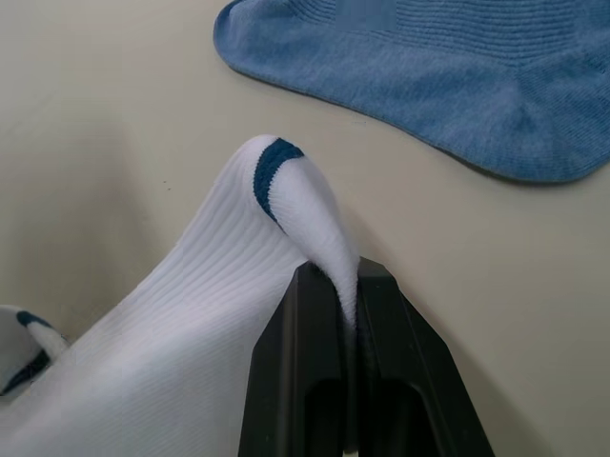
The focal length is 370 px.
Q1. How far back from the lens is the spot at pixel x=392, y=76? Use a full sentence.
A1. The distance between the lens and the spot at pixel x=392, y=76 is 16.3 centimeters.

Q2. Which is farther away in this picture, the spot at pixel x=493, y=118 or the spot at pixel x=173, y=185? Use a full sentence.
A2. As for the spot at pixel x=493, y=118 and the spot at pixel x=173, y=185, the farther away is the spot at pixel x=173, y=185.

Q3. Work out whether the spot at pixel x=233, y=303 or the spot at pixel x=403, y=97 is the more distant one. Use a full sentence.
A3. Seen from the camera, of the spot at pixel x=233, y=303 and the spot at pixel x=403, y=97 the further one is the spot at pixel x=403, y=97.

